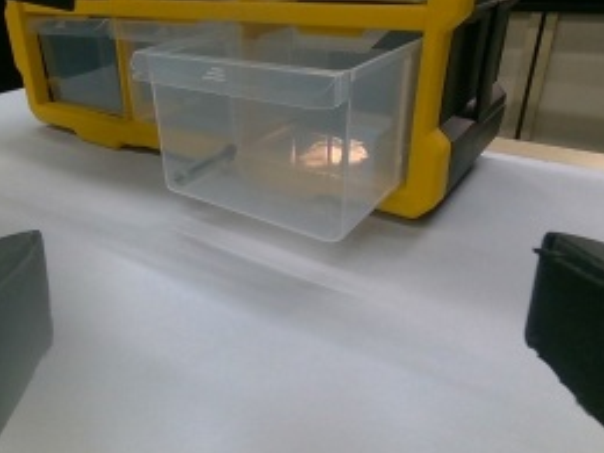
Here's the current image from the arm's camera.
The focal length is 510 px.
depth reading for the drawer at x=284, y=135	23.0 cm
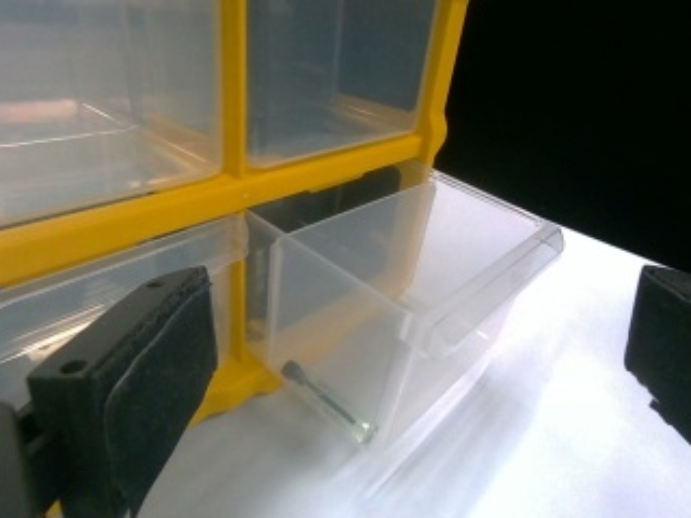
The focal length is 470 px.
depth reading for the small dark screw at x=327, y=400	20.1 cm
